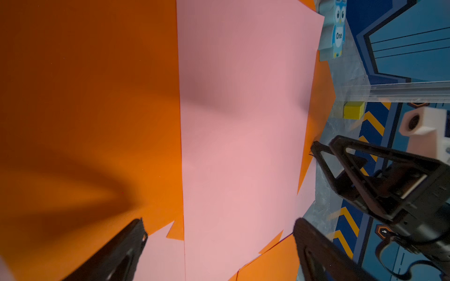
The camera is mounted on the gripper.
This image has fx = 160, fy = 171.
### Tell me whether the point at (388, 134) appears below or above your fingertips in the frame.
In the frame, the point at (388, 134) is above the fingertips.

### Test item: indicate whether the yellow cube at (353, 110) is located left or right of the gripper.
Looks like right.

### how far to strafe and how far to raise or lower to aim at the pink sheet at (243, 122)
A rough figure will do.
Adjust 0.02 m right and 0.03 m up.

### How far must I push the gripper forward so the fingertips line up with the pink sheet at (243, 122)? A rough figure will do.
The pink sheet at (243, 122): 0.08 m.

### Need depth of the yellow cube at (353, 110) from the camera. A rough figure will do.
0.35 m or so.

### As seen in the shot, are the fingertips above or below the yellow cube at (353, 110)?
In the shot, the fingertips are below the yellow cube at (353, 110).

